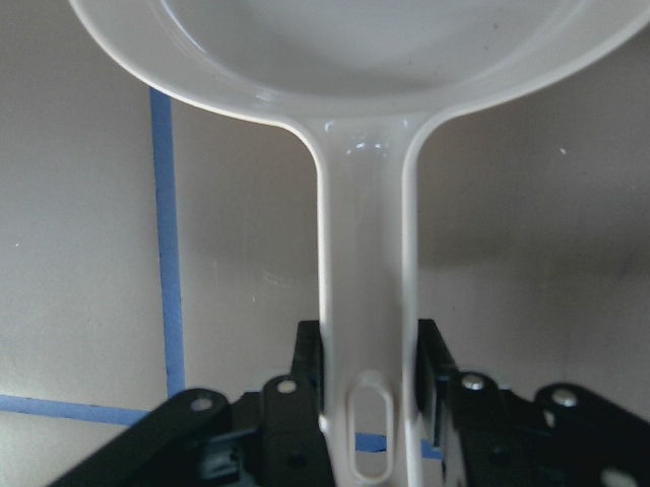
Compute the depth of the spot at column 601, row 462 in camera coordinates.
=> Roughly 9.5 centimetres.
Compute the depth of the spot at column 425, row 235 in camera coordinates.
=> Roughly 21.3 centimetres.
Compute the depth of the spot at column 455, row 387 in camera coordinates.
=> Roughly 11.1 centimetres.
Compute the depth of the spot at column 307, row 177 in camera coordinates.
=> Roughly 21.4 centimetres.
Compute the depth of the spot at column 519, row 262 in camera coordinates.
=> Roughly 21.1 centimetres.
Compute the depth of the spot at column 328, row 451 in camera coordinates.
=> Roughly 8.0 centimetres.
